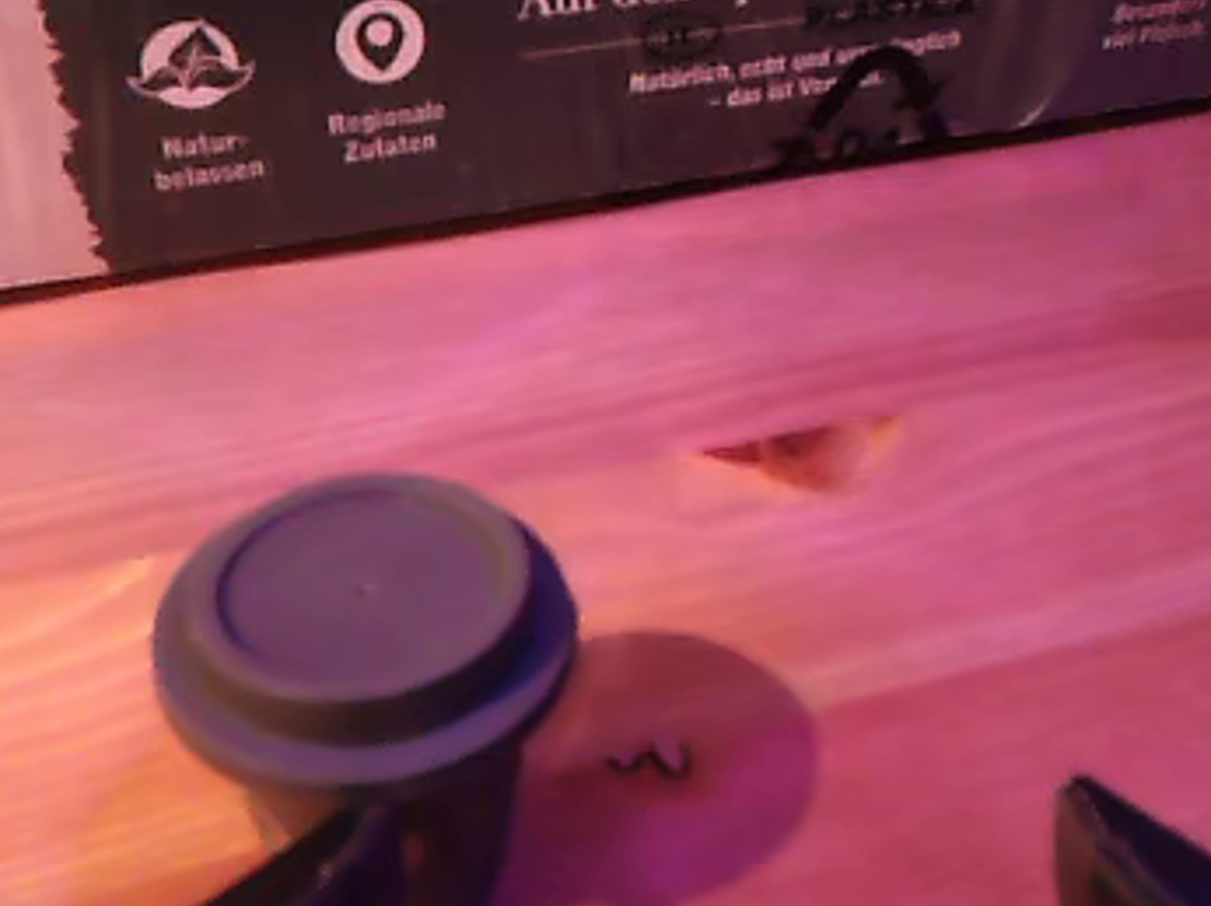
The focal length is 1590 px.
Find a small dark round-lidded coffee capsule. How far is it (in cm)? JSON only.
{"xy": [362, 645], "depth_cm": 13.0}
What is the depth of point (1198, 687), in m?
0.187
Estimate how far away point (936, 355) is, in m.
0.233
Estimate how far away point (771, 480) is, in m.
0.211
